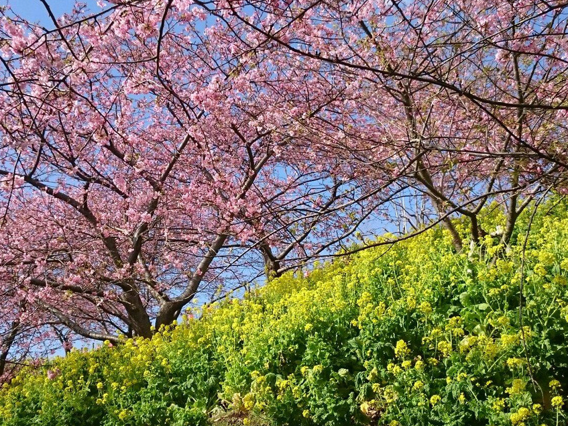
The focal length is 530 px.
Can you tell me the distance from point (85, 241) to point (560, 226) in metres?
7.74

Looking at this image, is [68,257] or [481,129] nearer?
[481,129]

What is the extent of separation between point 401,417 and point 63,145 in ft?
25.3

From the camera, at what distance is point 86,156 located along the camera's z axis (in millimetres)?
9321

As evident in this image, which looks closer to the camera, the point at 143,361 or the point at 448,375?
the point at 448,375

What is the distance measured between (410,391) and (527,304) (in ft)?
4.12

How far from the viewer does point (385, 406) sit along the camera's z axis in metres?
4.16

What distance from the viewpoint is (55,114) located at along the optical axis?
492 cm

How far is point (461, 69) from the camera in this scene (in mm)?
6630

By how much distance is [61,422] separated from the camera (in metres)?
6.72

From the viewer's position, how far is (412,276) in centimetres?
583

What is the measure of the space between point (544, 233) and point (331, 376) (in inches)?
135

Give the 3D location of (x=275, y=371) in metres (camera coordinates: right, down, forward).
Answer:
(-0.08, 1.55, 5.19)

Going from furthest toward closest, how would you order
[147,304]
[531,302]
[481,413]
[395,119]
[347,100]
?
[147,304] → [347,100] → [395,119] → [531,302] → [481,413]

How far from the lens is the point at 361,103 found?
7.14m

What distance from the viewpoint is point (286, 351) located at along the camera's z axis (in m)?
5.19

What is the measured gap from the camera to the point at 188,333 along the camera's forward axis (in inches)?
278

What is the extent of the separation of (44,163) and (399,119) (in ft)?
18.6

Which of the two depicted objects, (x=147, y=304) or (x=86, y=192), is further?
(x=147, y=304)

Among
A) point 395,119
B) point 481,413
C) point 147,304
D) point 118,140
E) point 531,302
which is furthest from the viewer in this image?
point 147,304

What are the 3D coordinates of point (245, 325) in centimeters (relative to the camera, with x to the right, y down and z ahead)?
(-44, 130, 612)

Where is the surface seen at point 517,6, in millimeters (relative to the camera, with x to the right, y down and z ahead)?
(2379, -2106, 5437)

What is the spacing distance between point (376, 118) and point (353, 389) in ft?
12.9
